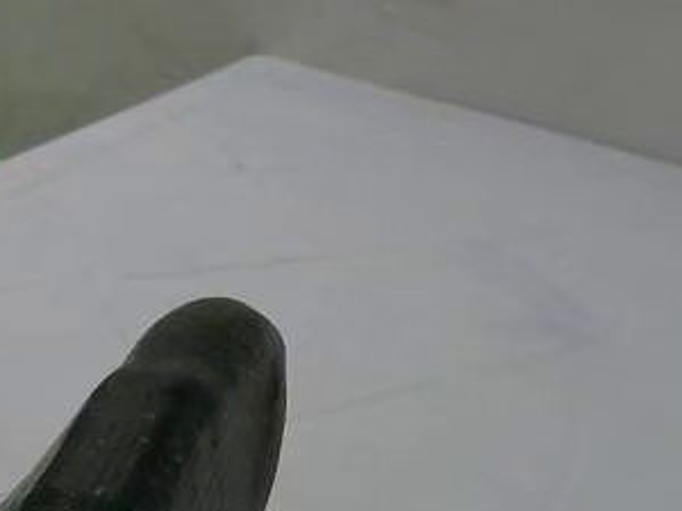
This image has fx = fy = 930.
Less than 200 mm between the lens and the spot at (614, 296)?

no

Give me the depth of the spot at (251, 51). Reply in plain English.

The depth of the spot at (251, 51) is 878 mm.

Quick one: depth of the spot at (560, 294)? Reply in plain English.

From the lens, the spot at (560, 294) is about 456 mm away.

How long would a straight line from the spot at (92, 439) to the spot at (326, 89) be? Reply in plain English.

The segment joining the spot at (92, 439) and the spot at (326, 89) has a length of 759 mm.

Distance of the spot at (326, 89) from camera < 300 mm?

no

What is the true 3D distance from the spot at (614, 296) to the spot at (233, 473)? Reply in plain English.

The spot at (233, 473) lies at a distance from the spot at (614, 296) of about 413 mm.

